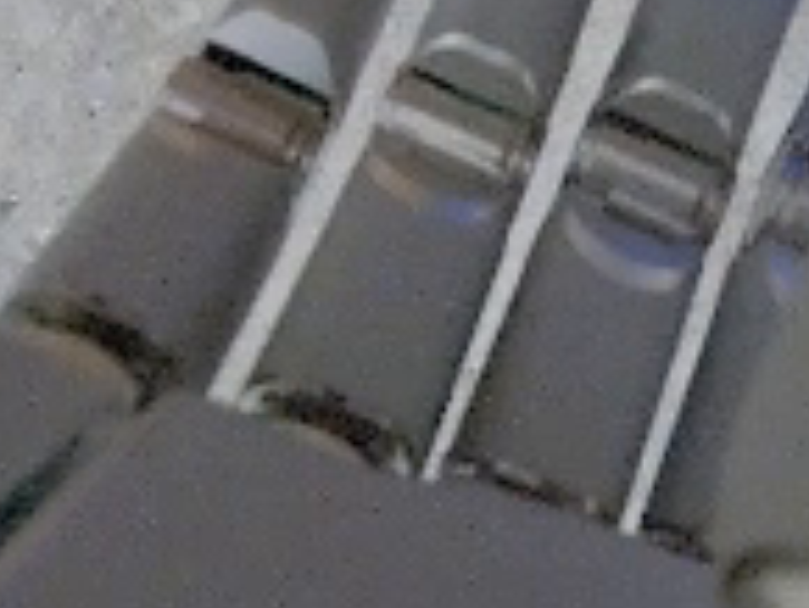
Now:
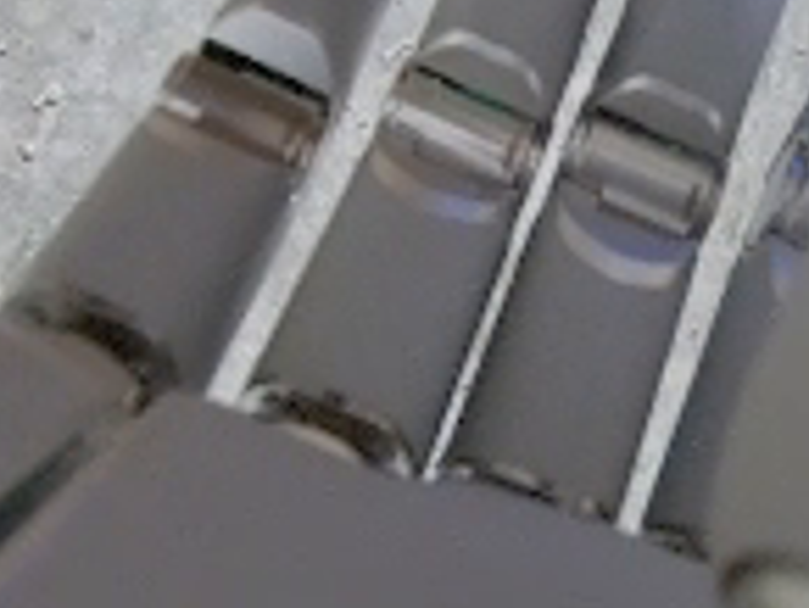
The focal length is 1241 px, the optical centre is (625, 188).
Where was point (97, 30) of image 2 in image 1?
hidden
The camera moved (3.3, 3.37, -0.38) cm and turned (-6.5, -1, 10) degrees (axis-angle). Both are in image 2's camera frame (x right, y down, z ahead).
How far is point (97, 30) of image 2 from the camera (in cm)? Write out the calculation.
Same point in image 1: hidden, so can't triangulate
Depth ~ 47.2 cm
